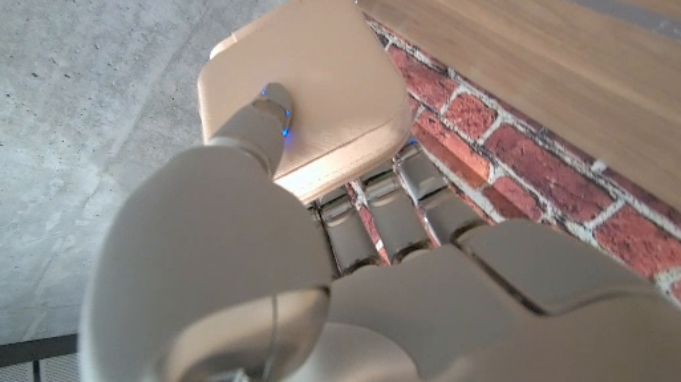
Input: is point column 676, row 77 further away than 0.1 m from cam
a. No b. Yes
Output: b.
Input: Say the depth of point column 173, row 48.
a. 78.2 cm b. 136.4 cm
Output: a.
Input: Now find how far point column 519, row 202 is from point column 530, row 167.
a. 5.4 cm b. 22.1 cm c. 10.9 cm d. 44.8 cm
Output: a.
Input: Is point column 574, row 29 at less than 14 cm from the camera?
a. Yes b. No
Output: b.
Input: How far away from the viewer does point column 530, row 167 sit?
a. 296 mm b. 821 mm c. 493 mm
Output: c.
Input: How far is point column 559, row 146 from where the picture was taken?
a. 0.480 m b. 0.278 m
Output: a.
